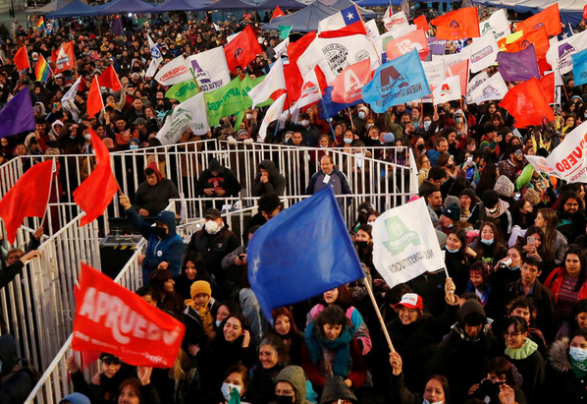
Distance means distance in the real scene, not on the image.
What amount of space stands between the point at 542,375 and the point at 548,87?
8823 millimetres

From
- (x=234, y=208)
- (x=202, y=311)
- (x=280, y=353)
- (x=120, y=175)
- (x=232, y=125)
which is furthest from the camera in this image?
(x=232, y=125)

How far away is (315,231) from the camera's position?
20.7ft

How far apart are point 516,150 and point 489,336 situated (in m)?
6.04

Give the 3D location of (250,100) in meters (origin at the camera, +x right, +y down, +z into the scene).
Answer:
(-0.70, -1.67, 14.57)

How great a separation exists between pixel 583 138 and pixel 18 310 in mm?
6317

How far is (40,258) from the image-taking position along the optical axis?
8490 mm

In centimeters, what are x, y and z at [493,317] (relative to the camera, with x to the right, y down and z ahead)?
(177, 103, 766)

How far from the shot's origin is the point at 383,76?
13.5 m

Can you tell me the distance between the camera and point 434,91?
48.0 ft

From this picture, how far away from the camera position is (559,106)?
16.9 meters

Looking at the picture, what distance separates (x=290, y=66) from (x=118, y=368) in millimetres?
9516

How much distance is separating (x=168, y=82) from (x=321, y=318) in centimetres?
1005

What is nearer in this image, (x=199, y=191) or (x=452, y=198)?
(x=452, y=198)

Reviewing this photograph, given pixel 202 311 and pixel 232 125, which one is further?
pixel 232 125

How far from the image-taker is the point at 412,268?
716 centimetres

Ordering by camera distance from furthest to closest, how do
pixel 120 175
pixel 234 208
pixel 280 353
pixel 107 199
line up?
pixel 120 175
pixel 234 208
pixel 107 199
pixel 280 353

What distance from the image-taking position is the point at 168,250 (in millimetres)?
9346

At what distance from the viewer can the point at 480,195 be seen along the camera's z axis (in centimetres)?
1115

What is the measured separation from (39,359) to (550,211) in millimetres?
5143

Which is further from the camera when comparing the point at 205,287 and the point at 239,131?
the point at 239,131

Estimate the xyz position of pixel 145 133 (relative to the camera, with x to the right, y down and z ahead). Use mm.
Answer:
(-2565, -1198, 15521)

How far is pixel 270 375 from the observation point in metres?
6.18
